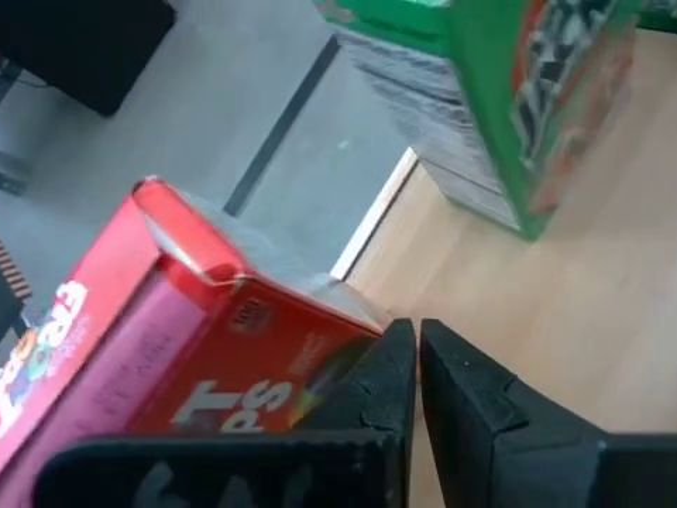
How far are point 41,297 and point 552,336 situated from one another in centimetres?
212.8

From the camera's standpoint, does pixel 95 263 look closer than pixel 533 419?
No

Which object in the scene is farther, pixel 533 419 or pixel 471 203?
pixel 471 203

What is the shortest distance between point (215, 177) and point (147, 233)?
1585 millimetres

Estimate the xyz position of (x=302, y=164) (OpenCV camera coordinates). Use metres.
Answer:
(-0.107, -0.275, 1.422)

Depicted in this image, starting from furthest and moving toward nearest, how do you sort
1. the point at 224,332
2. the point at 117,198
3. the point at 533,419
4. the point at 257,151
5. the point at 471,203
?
the point at 117,198 > the point at 257,151 > the point at 471,203 > the point at 224,332 > the point at 533,419

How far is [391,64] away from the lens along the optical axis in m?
0.105

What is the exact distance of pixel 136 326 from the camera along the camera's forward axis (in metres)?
0.077

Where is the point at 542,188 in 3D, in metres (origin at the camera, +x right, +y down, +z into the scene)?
(0.069, -0.022, 0.149)

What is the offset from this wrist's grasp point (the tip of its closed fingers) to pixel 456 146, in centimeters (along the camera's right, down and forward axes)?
(1.4, -5.0, 1.8)

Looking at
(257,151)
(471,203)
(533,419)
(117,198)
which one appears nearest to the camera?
(533,419)

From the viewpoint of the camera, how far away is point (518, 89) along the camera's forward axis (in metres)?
0.107

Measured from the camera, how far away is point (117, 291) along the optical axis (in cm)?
8.2

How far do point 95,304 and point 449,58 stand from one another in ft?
0.263

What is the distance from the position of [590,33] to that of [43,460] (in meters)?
0.157

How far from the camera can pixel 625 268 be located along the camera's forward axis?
151mm

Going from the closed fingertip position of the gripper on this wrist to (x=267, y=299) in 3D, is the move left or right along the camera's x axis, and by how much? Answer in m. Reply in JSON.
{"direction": "left", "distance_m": 0.031}

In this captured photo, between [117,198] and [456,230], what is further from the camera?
[117,198]

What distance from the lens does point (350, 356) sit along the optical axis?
0.359 feet

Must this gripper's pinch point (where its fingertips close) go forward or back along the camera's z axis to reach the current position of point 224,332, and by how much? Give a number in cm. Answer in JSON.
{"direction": "back", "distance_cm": 2.8}

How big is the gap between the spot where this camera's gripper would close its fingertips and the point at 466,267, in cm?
8.0

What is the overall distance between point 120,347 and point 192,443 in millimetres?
48

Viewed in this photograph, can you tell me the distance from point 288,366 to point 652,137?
6.13 inches

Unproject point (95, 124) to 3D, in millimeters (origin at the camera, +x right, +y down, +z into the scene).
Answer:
(-1072, -571, 2107)

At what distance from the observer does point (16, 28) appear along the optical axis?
5.530 feet

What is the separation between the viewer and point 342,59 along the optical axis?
1.478 m

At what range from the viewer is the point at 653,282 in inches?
5.70
